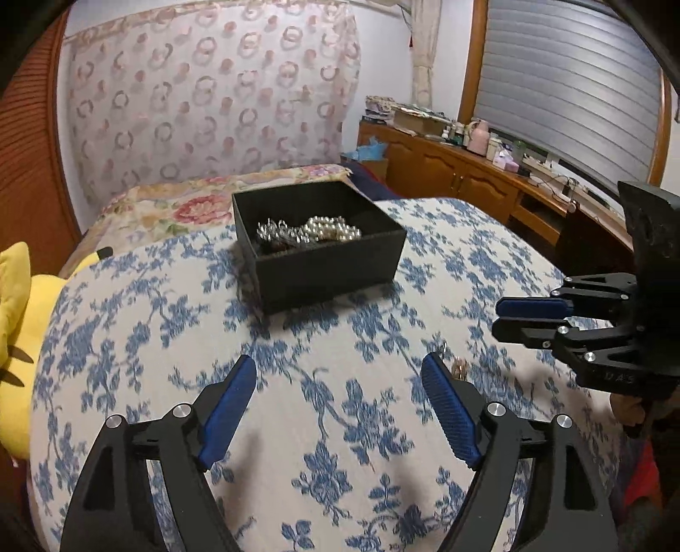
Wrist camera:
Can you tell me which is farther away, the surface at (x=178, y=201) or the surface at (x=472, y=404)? the surface at (x=178, y=201)
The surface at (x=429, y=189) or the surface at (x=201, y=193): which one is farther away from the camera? the surface at (x=429, y=189)
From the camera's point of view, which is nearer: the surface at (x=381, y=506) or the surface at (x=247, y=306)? the surface at (x=381, y=506)
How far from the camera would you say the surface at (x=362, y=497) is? approximately 11 cm
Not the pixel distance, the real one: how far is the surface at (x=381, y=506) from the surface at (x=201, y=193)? approximately 128 cm
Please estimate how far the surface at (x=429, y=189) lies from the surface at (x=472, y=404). approximately 172 cm
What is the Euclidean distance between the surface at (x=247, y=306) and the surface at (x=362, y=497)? approximately 17 cm
